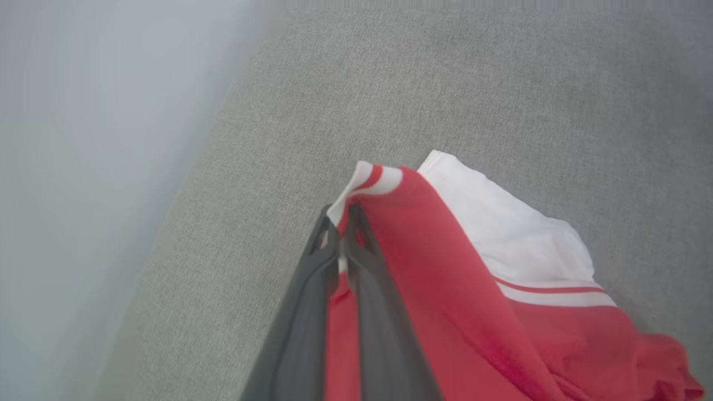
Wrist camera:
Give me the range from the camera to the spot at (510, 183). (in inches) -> 8.5 in.
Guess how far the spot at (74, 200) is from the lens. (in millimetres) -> 318 mm.
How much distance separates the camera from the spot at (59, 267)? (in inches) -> 12.6 in.
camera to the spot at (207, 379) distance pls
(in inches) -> 8.5 in.
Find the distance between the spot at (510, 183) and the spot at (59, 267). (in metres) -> 0.517 m.
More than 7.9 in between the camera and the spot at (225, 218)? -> Yes.
